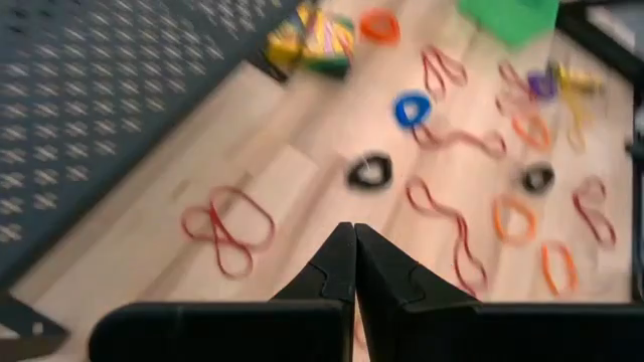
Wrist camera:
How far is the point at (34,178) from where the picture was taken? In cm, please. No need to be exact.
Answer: Roughly 13 cm.
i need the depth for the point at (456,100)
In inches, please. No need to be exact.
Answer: The depth is 17 in.
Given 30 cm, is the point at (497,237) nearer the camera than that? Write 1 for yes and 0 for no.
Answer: 0
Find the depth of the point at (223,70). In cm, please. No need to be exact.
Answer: Its depth is about 18 cm.
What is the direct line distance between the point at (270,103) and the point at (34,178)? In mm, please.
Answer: Best guess: 237 mm.
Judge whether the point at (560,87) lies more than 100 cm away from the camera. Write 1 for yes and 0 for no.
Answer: 0
